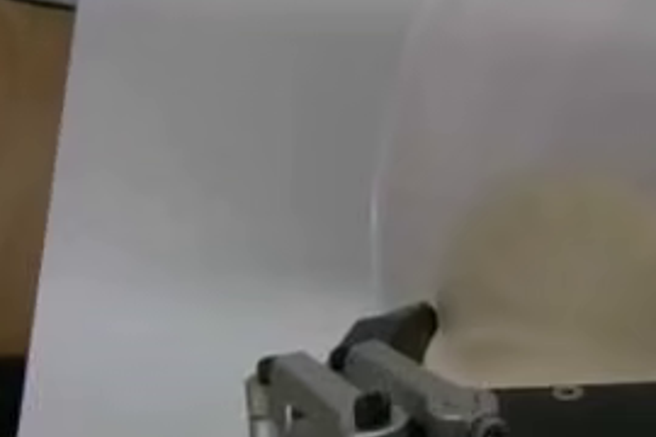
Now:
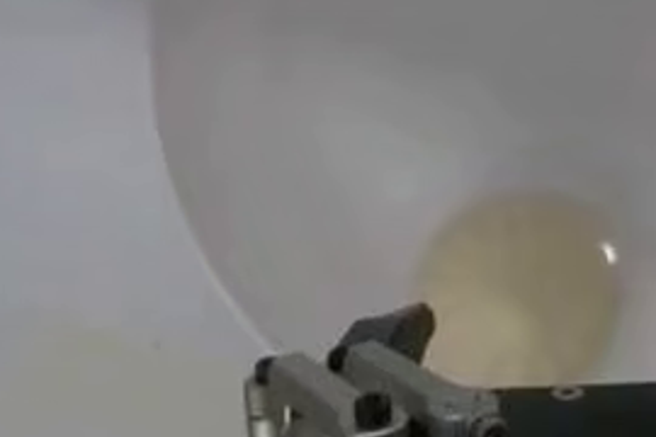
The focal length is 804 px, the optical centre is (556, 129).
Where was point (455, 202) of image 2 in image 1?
out of view
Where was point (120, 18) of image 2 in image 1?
[335, 238]
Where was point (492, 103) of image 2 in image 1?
out of view
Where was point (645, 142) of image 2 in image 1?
out of view
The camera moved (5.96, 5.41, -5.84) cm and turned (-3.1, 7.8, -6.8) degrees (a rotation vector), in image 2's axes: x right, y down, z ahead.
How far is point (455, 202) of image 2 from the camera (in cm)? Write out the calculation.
Match in image 1: out of view, so can't triangulate
Estimated depth ≈ 32.2 cm
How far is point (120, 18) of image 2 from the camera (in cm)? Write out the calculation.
Match in image 1: (335, 238)
Lens distortion: small
Without the rotation = (335, 238) rotated by (3.1, -7.8, 6.8) degrees = (204, 164)
Parallax in y = 164 − 18 = 146 px
Pixels from centre = 164 − 129 = 35 px
Depth = (focal length × move down − pixels from centre × move ahead) ÷ parallax = (804 × 5.41 − 35 × (-5.84)) ÷ 146 = (4349.64 − (-204.4)) ÷ 146 = 4554.04 ÷ 146 = 31.2 cm
